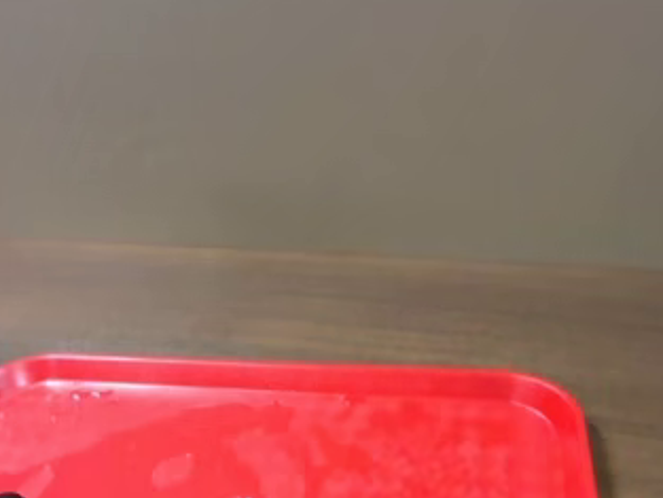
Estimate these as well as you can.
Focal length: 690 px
<question>Based on this photo, what's the distance between point 411,240 and point 289,145? I need it in inches.</question>
<answer>5.7 inches</answer>
<question>Along the viewing direction, how far away is point 113,136? I need it in inches.</question>
<answer>27.6 inches</answer>
<question>How much distance separates the camera from point 96,191? I need it in inches.</question>
<answer>29.0 inches</answer>
<question>I want the one farther from the camera, point 384,189 or point 433,312.</question>
<answer>point 384,189</answer>
<question>Tell me the distance from the viewpoint to point 411,240. I need it in inches.</question>
<answer>25.4 inches</answer>
<question>How far from the camera would you say point 289,145 is? I need it in inches.</question>
<answer>25.4 inches</answer>
